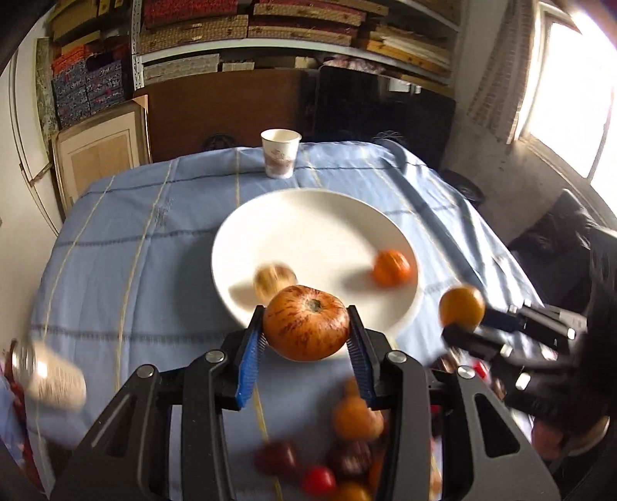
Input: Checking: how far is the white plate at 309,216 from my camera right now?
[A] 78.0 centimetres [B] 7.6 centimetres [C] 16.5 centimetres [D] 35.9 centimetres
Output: D
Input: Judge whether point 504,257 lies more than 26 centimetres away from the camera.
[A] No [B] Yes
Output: B
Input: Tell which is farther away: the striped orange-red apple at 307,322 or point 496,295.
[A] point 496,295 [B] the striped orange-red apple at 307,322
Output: A
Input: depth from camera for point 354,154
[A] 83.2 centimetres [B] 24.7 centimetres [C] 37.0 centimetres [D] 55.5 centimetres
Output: D
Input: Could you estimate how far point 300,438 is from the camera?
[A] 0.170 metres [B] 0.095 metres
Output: A
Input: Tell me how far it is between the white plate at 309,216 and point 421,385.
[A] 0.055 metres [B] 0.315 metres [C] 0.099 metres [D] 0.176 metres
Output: B
